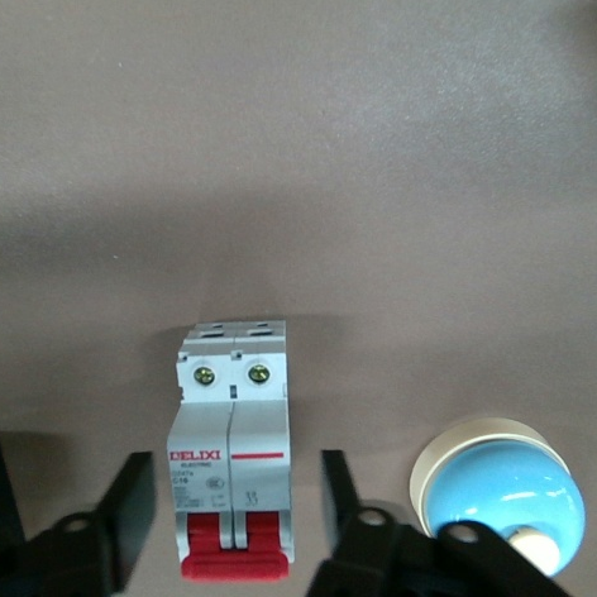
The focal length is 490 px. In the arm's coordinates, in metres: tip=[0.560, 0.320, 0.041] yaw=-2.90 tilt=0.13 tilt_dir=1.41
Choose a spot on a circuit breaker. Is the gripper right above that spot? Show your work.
Circuit breaker: at (233, 445)
Where the gripper would land: (236, 473)
Gap right in the image: about 0.002 m
Gap up in the image: about 0.022 m
Image right, in the arm's axes = (cos(yaw), sin(yaw)) = (cos(-2.90), sin(-2.90)) = (-0.971, -0.239)
Image up, in the arm's axes = (-sin(yaw), cos(yaw)) = (0.239, -0.971)
Move = gap right * image right + gap up * image up = 0.002 * (-0.971, -0.239) + 0.022 * (0.239, -0.971) = (0.003, -0.022) m
Goal = tip + move = (0.560, 0.320) + (0.003, -0.022) = (0.563, 0.298) m
Length of the move = sqrt(0.003^2 + (-0.022)^2) = 0.022 m
Lined up (within 0.02 m)? 0.022 >= 0.02, so no
